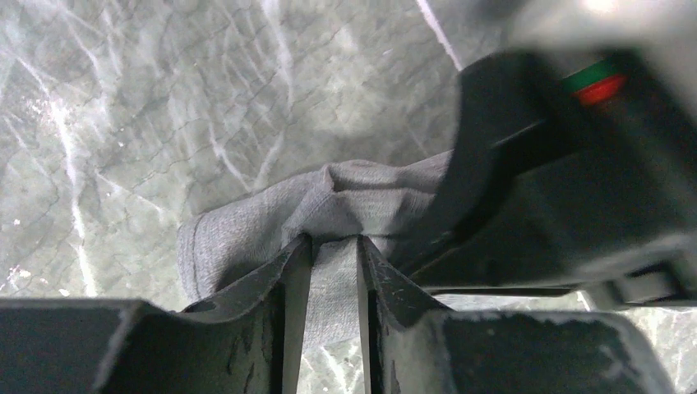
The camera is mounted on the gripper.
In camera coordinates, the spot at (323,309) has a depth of 15.6 cm.
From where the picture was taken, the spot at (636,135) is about 6.1 cm away.
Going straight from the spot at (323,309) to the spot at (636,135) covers 12.8 cm.
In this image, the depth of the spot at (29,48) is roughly 12.4 cm.
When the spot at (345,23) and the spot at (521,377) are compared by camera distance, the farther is the spot at (345,23).
